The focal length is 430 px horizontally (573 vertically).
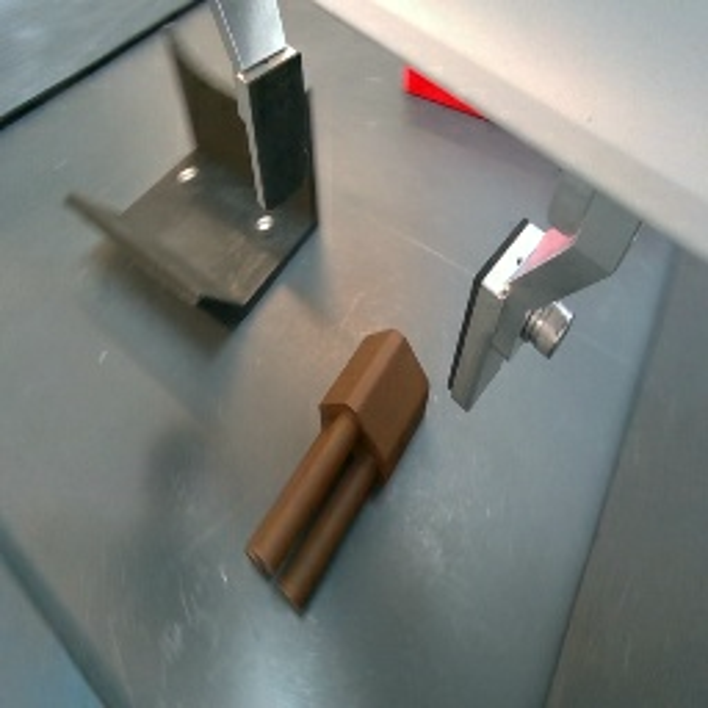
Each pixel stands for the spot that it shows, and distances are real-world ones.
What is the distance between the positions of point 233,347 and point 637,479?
21.3 cm

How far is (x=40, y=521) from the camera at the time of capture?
21.0 cm

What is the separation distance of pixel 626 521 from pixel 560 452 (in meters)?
0.04

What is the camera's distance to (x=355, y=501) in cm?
19.7

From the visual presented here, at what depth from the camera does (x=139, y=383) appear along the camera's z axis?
24.6cm

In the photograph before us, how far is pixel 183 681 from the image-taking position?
0.18 m

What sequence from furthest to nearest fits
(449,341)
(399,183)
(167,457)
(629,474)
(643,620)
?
1. (399,183)
2. (449,341)
3. (167,457)
4. (629,474)
5. (643,620)

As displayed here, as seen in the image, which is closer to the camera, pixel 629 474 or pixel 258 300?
pixel 629 474

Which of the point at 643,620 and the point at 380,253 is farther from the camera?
the point at 380,253

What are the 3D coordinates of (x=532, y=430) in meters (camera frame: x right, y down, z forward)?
(0.098, 0.030, 0.225)

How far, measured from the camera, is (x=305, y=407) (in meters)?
0.23

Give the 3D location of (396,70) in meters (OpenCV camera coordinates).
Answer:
(0.047, -0.198, 0.399)

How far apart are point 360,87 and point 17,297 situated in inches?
11.61

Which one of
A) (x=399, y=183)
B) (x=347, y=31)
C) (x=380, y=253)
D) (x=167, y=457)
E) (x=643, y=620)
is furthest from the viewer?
(x=347, y=31)

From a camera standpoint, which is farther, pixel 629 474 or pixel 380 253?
pixel 380 253

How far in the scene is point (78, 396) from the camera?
0.24 meters

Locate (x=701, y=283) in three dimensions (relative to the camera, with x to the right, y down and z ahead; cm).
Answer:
(20.2, -3.0, 24.3)

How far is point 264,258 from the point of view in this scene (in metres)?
0.28

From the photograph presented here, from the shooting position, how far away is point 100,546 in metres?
0.20

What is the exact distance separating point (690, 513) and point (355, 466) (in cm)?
13.6

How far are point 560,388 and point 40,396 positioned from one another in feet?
0.96

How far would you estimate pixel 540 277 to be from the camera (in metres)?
0.10

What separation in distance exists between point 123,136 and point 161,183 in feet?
0.26
